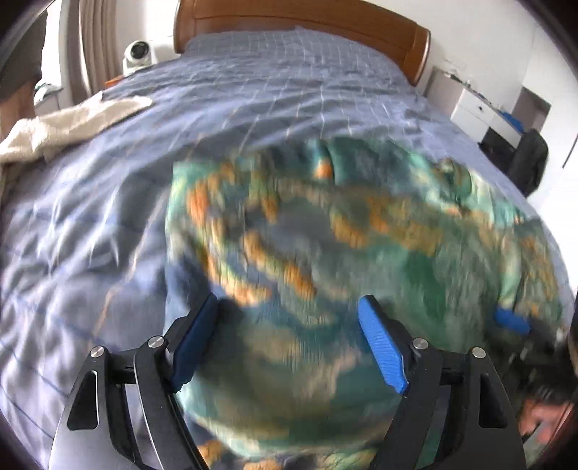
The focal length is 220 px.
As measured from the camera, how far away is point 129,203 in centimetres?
13.7

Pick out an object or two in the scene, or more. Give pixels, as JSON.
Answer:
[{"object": "cream fleece garment", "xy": [65, 122]}]

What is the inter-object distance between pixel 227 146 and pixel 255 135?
0.132 ft

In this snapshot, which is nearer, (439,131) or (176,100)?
(176,100)

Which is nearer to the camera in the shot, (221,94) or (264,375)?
(264,375)

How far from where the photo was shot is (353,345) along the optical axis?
0.098m

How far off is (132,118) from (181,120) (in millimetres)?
100

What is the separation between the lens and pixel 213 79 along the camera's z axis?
1.332 feet

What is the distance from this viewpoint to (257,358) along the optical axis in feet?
0.301

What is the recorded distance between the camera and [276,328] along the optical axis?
101 mm

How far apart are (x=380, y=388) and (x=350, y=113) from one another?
0.421 metres

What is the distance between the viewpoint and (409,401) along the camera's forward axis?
41 millimetres

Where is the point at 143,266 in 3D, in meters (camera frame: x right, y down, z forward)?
(-0.090, 0.017, 0.116)

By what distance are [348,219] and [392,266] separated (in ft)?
0.140

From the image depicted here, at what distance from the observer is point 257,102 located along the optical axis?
309 mm

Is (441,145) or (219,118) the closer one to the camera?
(219,118)

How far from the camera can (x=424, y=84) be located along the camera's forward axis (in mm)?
1198

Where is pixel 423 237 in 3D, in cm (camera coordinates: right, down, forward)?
(10.5, -0.1, 15.0)
